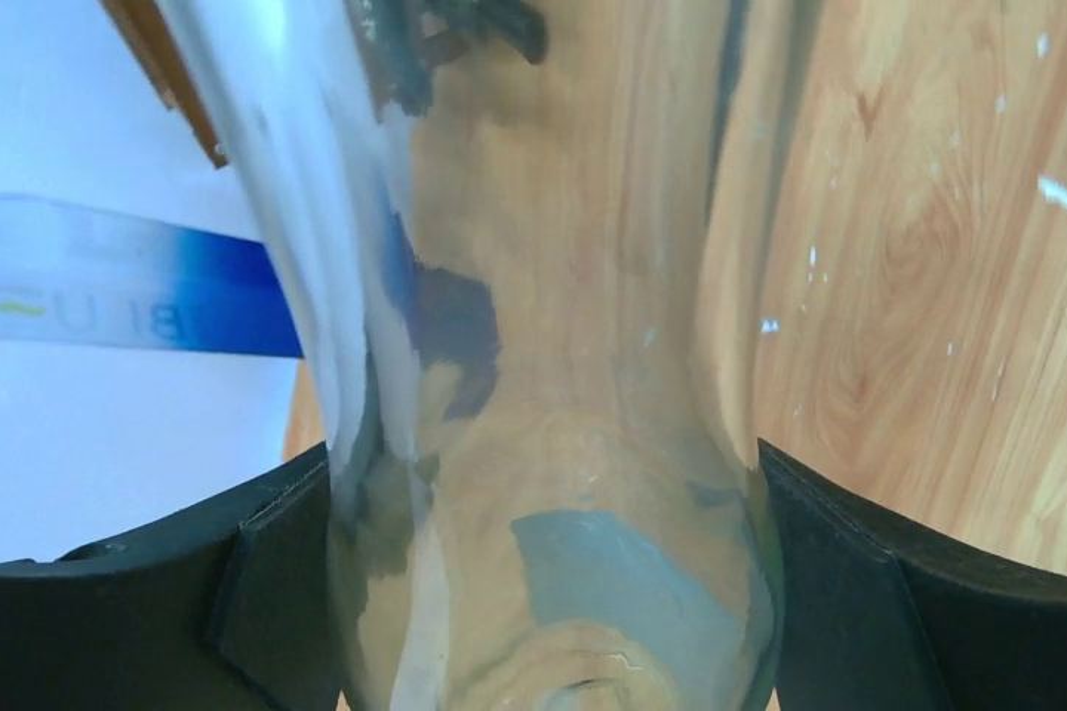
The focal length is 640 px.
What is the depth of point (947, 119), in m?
0.292
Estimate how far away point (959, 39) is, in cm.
29.0
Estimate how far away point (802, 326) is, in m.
0.329
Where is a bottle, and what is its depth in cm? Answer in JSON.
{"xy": [68, 273], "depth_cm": 33.5}
